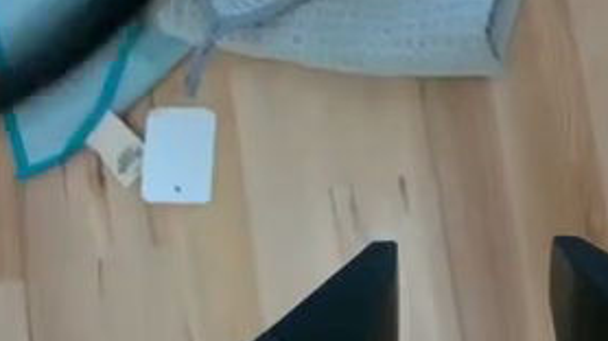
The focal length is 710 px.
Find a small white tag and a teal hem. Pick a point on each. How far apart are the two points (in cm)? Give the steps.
Small white tag: pixel (182, 127), depth: about 36.9 cm
Teal hem: pixel (27, 169), depth: about 38.1 cm
Gap across the image: about 9.1 cm
Depth gap = 38.1 - 36.9 = 1.2 cm
Straight-line distance = sqrt(gap across the image^2 + depth gap^2) = sqrt(9.1^2 + 1.2^2) = 9.2 cm
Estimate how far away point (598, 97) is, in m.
0.34
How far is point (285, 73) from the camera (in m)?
0.36
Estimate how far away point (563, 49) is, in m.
0.34
